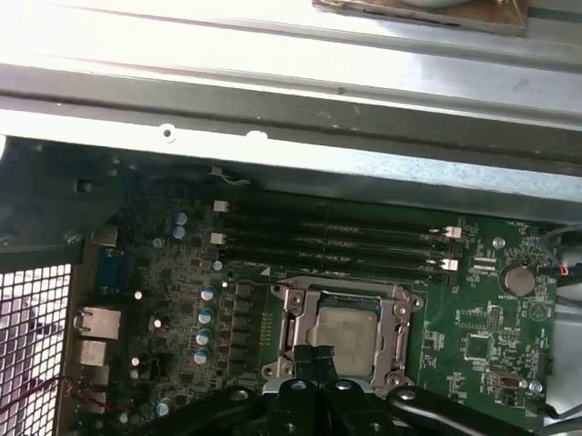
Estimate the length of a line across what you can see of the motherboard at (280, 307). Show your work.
Real span ≈ 28.9 cm
Endpoints: (110, 307), (553, 307)
Apparent span = 553 − 110 = 443 px
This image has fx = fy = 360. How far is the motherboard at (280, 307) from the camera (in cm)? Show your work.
Depth = focal length × real span / apparent span = 360 × 28.9 / 443 = 23.5 cm
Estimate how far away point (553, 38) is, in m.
0.273
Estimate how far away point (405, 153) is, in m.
0.093
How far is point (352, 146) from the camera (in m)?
0.093
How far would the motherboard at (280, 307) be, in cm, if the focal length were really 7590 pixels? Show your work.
Depth = focal length × real span / apparent span = 7590 × 28.9 / 443 = 495.1 cm
